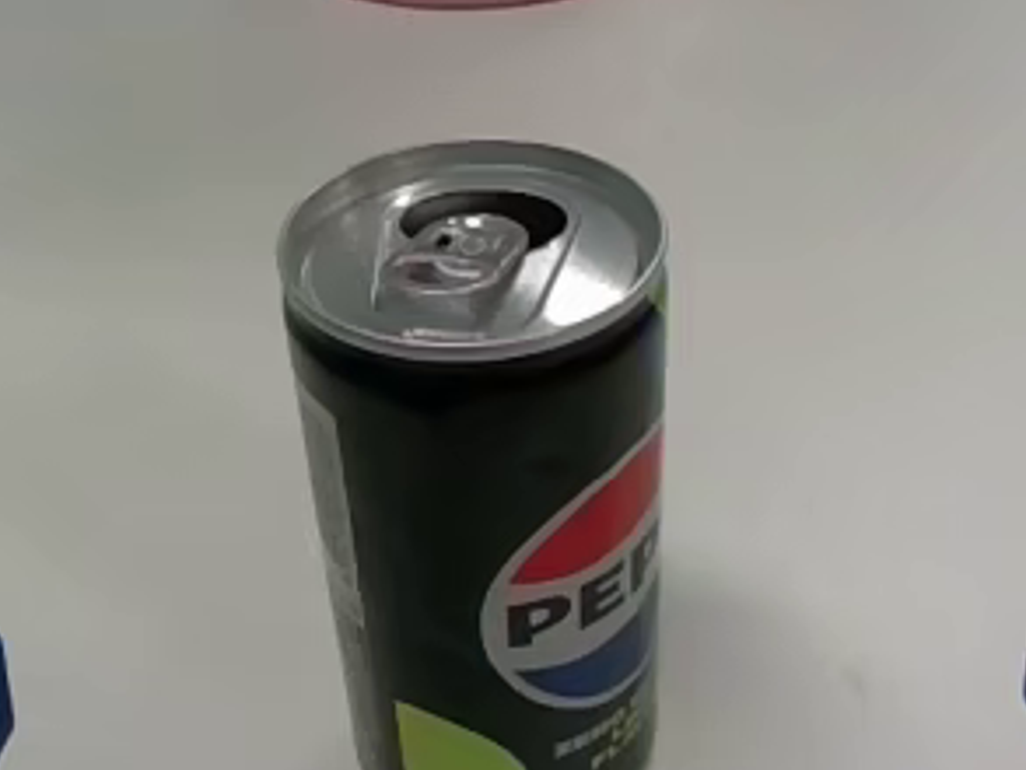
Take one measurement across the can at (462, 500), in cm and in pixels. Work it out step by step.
True span ≈ 4.8 cm
Opposite edges: (313, 500), (660, 500)
Span in pixels = 660 - 313 = 347 px
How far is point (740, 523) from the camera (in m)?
0.278
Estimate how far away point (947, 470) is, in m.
0.288
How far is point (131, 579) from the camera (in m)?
0.272
